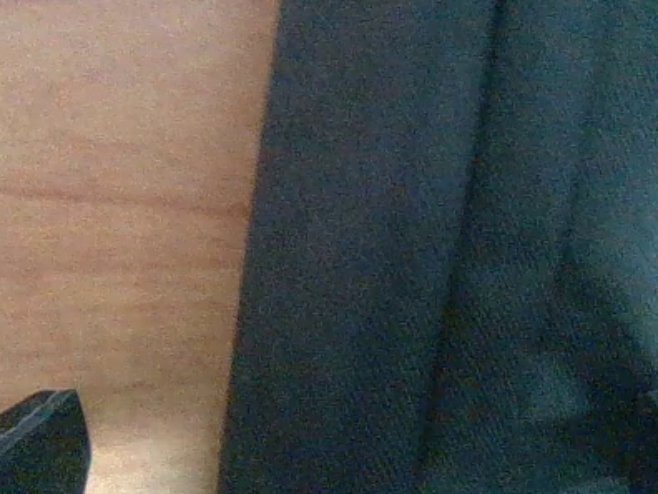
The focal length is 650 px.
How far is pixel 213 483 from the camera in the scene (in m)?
0.106

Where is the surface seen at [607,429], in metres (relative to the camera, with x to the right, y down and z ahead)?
(0.043, 0.028, 0.101)

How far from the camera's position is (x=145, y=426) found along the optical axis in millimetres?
103

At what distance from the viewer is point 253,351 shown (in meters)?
0.096

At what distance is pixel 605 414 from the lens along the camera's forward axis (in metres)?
0.100

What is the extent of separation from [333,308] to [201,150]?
0.033 meters

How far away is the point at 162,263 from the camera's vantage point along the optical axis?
102 mm

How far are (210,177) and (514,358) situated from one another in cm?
5.4

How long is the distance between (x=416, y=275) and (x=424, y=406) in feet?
0.063

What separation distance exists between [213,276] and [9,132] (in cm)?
3.7

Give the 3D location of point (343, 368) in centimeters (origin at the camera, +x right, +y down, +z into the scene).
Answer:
(0.2, 1.7, 9.4)

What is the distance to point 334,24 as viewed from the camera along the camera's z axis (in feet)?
0.294

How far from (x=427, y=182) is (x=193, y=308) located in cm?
4.2

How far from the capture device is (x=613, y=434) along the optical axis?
0.331ft

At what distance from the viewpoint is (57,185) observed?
0.097 m

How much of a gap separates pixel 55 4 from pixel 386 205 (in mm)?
57

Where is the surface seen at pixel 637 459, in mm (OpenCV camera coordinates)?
(43, 30, 92)

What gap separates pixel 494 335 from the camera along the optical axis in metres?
0.096
